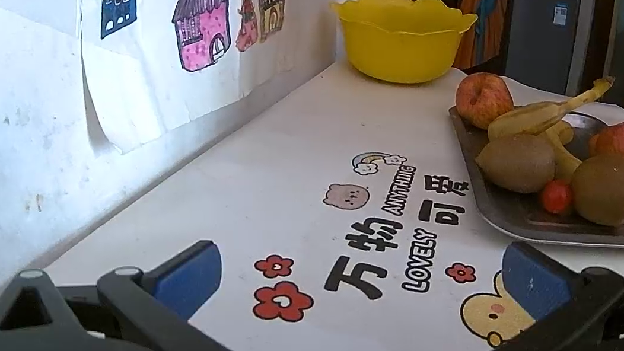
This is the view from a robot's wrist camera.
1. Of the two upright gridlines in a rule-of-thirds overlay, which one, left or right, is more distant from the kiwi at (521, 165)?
left
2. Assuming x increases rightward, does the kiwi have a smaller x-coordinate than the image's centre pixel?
no
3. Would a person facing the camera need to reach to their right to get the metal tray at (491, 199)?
no
